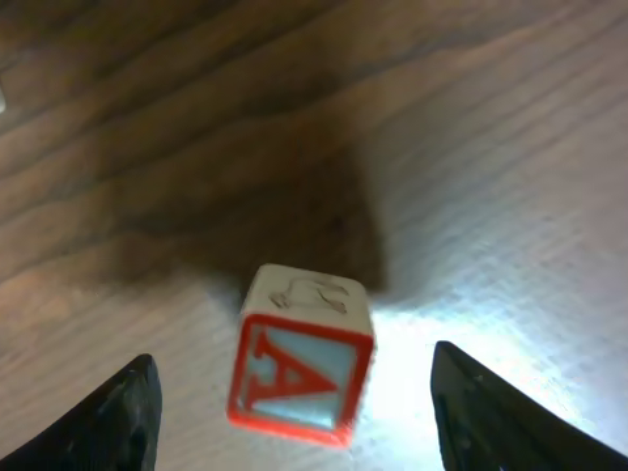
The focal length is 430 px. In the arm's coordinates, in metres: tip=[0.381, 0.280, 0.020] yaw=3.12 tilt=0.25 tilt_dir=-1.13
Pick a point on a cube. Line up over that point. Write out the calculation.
Cube: at (309, 343)
Where the gripper would land: (283, 389)
Error right in the image ≈ 0.006 m
Error up in the image ≈ 0.012 m
Image right, in the arm's axes = (cos(yaw), sin(yaw)) = (cos(3.12), sin(3.12)) = (-1.000, 0.022)
Image up, in the arm's axes = (-sin(yaw), cos(yaw)) = (-0.022, -1.000)
Move = error right × image right + error up × image up = 0.006 × (-1.000, 0.022) + 0.012 × (-0.022, -1.000) = (-0.006, -0.012) m
Goal = tip + move = (0.381, 0.280) + (-0.006, -0.012) = (0.375, 0.268) m
Length of the move = √((-0.006)² + (-0.012)²) = 0.013 m
Lined up before the move (within 0.02 m)? 0.013 < 0.02, so yes
